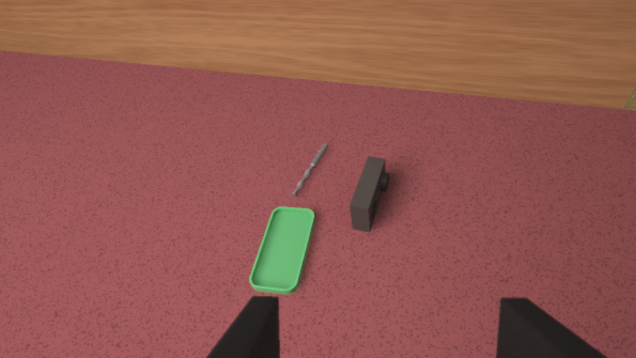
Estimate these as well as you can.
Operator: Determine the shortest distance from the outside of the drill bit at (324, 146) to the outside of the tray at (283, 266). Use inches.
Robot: 1.0
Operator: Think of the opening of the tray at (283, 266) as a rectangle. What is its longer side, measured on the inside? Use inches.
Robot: 4.5
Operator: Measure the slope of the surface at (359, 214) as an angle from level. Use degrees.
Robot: 90
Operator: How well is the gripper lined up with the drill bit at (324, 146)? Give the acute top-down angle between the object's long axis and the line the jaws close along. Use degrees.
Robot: 67
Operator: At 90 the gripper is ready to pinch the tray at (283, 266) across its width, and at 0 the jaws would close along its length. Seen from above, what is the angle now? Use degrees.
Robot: 81
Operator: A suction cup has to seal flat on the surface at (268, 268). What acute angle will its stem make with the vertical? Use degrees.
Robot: 0
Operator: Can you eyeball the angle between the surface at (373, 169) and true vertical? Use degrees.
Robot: 90
